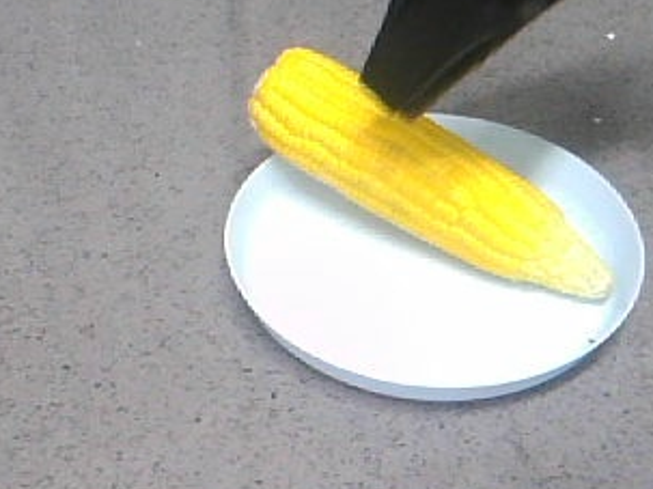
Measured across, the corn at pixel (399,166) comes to 5 centimeters.
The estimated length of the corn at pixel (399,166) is 18 centimeters.
